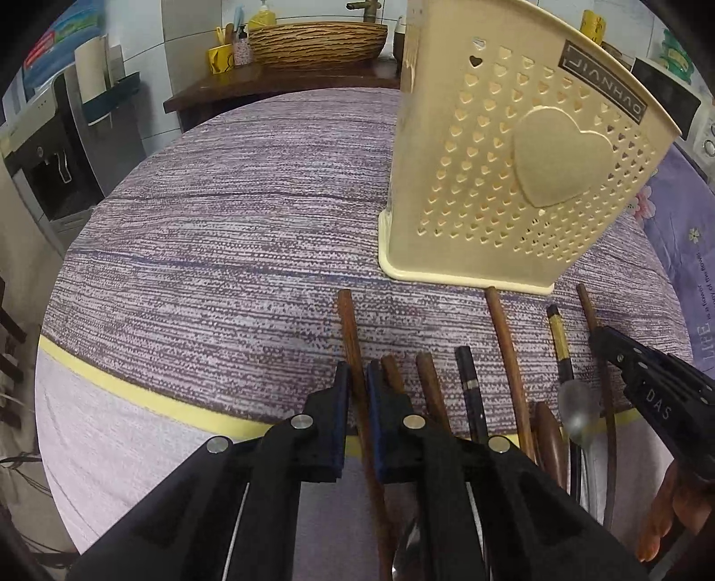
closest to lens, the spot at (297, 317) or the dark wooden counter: the spot at (297, 317)
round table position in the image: (233, 214)
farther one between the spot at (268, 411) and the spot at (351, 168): the spot at (351, 168)
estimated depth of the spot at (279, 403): 12.0 centimetres
